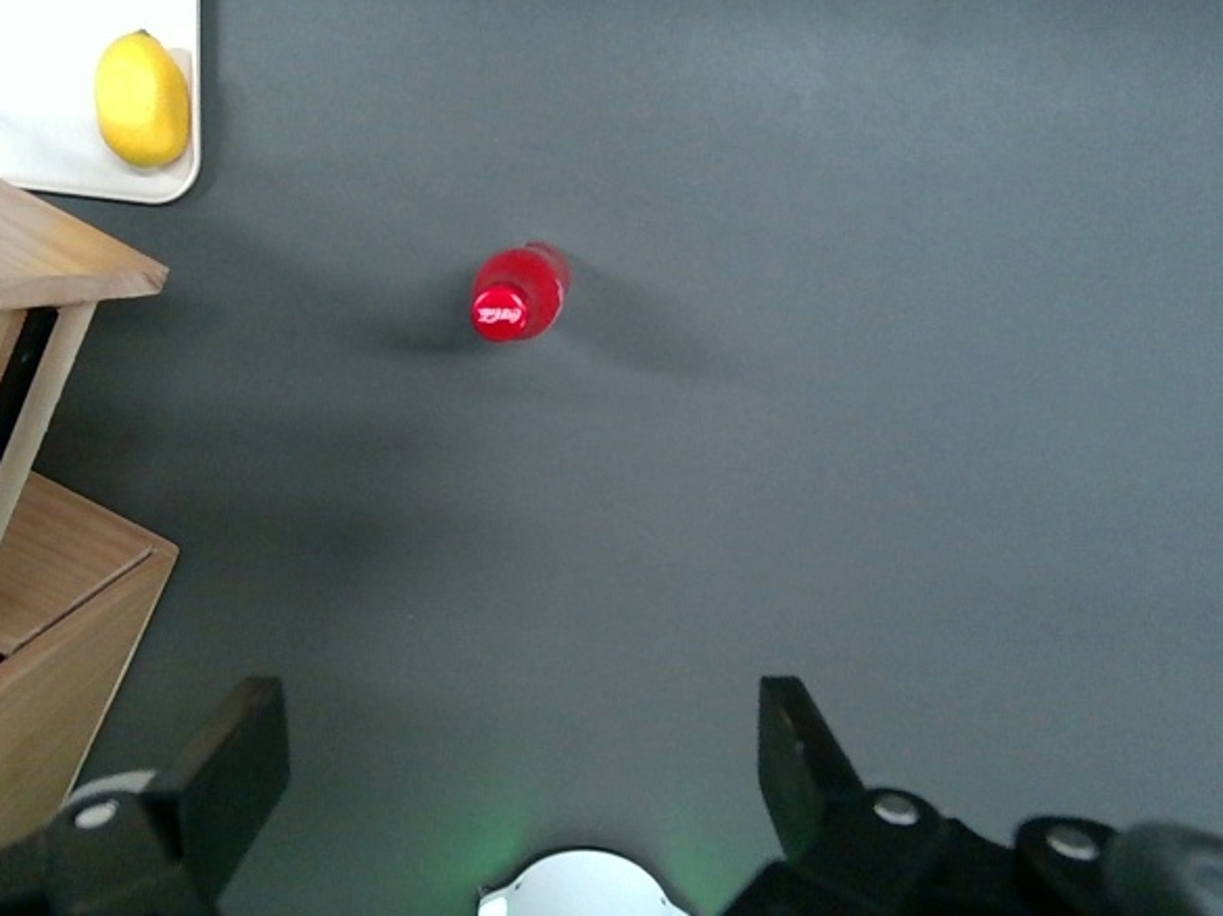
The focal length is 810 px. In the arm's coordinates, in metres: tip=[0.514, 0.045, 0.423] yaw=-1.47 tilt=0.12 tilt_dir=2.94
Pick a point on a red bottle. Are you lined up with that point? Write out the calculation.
Red bottle: pixel (518, 299)
Spot straight below the gripper: (575, 343)
Gap right in the image ≈ -0.021 m
Gap up in the image ≈ 0.050 m
Image right, in the arm's axes = (cos(yaw), sin(yaw)) = (cos(-1.47), sin(-1.47)) = (0.101, -0.995)
Image up, in the arm's axes = (-sin(yaw), cos(yaw)) = (0.995, 0.101)
Move = gap right × image right + gap up × image up = -0.021 × (0.101, -0.995) + 0.050 × (0.995, 0.101) = (0.048, 0.026) m
Target = tip + move = (0.514, 0.045) + (0.048, 0.026) = (0.562, 0.071) m
Length of the move = √(0.048² + 0.026²) = 0.055 m
Lined up (within 0.02 m)? 0.055 ≥ 0.02, so no
